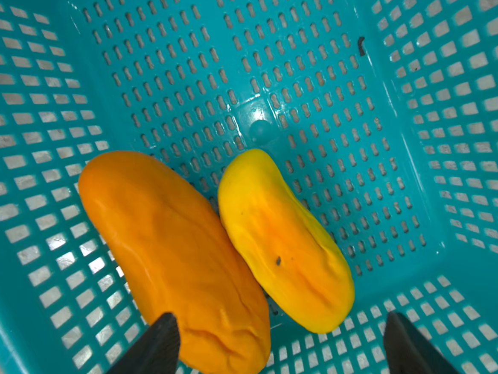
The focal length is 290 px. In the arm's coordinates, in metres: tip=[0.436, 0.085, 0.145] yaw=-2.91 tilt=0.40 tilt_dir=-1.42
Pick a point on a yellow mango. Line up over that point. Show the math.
Yellow mango: at (283, 245)
Where the gripper would land: (283, 242)
Error right in the image ≈ 0.000 m
Error up in the image ≈ -0.001 m
Image right, in the arm's axes = (cos(yaw), sin(yaw)) = (cos(-2.91), sin(-2.91)) = (-0.973, -0.230)
Image up, in the arm's axes = (-sin(yaw), cos(yaw)) = (0.230, -0.973)
Move = error right * image right + error up * image up = 0.000 * (-0.973, -0.230) + (-0.001) * (0.230, -0.973) = (0.000, 0.001) m
New position = tip + move = (0.436, 0.085) + (0.000, 0.001) = (0.436, 0.086) m
Length of the move = sqrt(0.000^2 + 0.001^2) = 0.001 m
Lined up already (within 0.02 m)? 0.001 < 0.02, so yes
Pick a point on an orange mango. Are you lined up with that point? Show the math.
Orange mango: at (179, 262)
Where the gripper would land: (283, 242)
Error right in the image ≈ -0.057 m
Error up in the image ≈ -0.004 m
Image right, in the arm's axes = (cos(yaw), sin(yaw)) = (cos(-2.91), sin(-2.91)) = (-0.973, -0.230)
Image up, in the arm's axes = (-sin(yaw), cos(yaw)) = (0.230, -0.973)
Move = error right * image right + error up * image up = -0.057 * (-0.973, -0.230) + (-0.004) * (0.230, -0.973) = (0.055, 0.017) m
New position = tip + move = (0.436, 0.085) + (0.055, 0.017) = (0.491, 0.102) m
Length of the move = sqrt(0.055^2 + 0.017^2) = 0.058 m
Lined up (within 0.02 m)? 0.058 >= 0.02, so no
